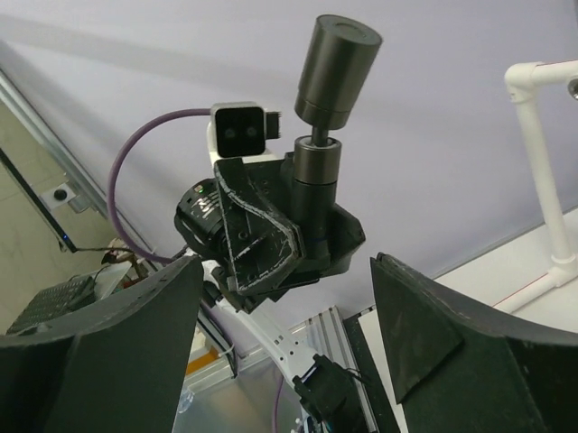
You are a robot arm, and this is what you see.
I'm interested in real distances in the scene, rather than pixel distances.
What's the length of the vector from point (564, 327) to point (525, 202)? A rough figure will do.

The segment joining point (564, 327) and point (525, 202) has a length of 34 centimeters.

Point (472, 222) and point (263, 410): distance? A rough figure will do.

The straight-line distance between point (472, 222) and point (263, 410) is 62 centimeters.

So how far away from us is point (564, 327) in this picture? A rough figure will do.

From the viewpoint of this photo, point (564, 327) is 55 centimeters away.

Work out how far point (313, 13) is from the camera's viewpoint. A rough figure will do.

Along the camera's viewing axis, point (313, 13) is 64 centimeters out.

Depth check: is point (256, 96) in front of point (346, 83) from the camera's point of view? True or false?

false

